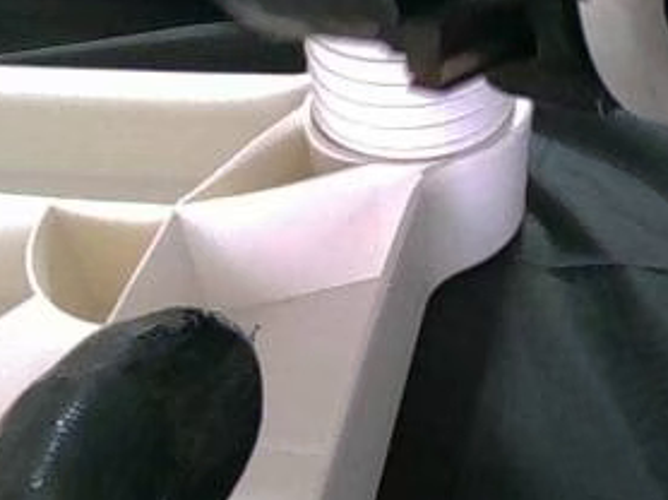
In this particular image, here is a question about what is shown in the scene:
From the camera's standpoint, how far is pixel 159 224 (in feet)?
0.667

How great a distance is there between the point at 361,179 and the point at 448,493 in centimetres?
6.8

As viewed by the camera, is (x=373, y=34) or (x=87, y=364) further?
(x=373, y=34)

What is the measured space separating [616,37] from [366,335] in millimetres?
76

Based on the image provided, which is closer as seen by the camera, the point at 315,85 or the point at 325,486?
the point at 325,486

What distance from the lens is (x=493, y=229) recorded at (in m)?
0.235

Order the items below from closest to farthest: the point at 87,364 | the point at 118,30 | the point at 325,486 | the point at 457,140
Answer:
the point at 87,364 → the point at 325,486 → the point at 457,140 → the point at 118,30

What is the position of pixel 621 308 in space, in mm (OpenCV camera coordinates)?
(68, 14, 228)

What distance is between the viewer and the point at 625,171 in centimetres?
26.4

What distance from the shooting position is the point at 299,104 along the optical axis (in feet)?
0.802

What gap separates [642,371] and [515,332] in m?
0.030

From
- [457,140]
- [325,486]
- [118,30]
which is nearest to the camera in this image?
[325,486]

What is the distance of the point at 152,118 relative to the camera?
25.4 cm

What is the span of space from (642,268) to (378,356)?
3.25 inches

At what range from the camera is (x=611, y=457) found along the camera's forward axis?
19.6cm

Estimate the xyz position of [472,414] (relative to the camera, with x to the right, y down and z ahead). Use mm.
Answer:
(30, 36, 208)

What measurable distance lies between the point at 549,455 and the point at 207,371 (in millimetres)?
127

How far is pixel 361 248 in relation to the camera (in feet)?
0.702

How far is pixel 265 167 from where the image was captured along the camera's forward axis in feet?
0.746

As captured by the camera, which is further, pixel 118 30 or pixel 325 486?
pixel 118 30

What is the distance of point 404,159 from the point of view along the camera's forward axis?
21.5 centimetres

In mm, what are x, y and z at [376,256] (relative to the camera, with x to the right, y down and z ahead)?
(9, 1, 215)

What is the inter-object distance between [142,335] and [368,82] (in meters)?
0.125
